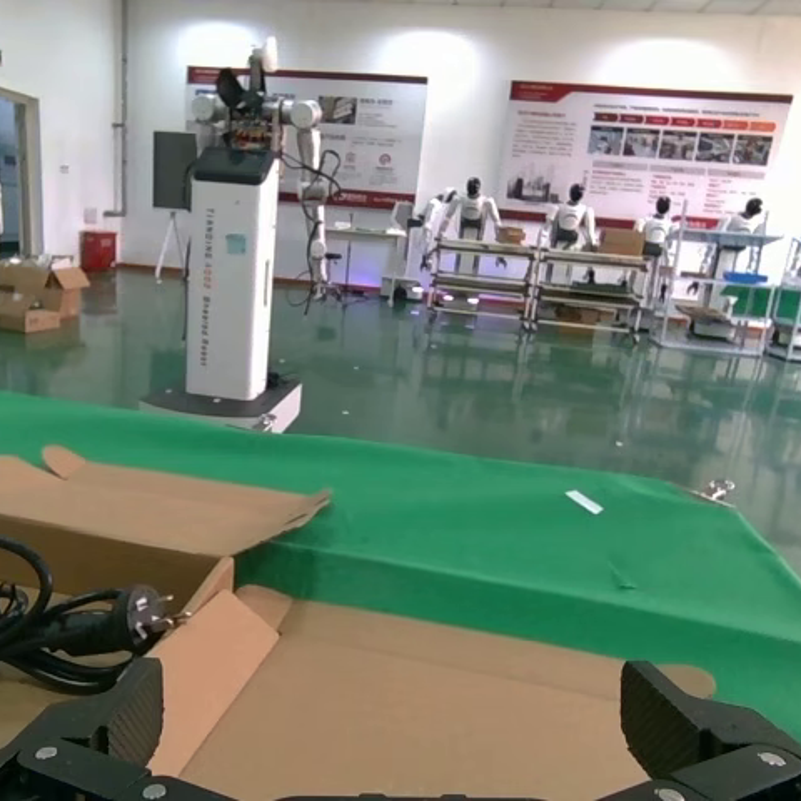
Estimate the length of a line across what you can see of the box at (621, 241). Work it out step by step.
Actual span: about 34.8 cm
Edges: (602, 240), (643, 243)
Apparent span = sqrt((643 - 602)^2 + (243 - 240)^2) = 41 px
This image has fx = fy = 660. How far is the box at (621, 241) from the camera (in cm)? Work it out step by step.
Depth = focal length * actual span / apparent span = 660 * 34.8 / 41 = 560.2 cm
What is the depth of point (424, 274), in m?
6.36
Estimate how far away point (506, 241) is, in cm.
616.8
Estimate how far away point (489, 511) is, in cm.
62.9
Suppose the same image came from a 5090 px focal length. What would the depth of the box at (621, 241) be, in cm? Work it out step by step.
Depth = focal length * actual span / apparent span = 5090 * 34.8 / 41 = 4320.3 cm
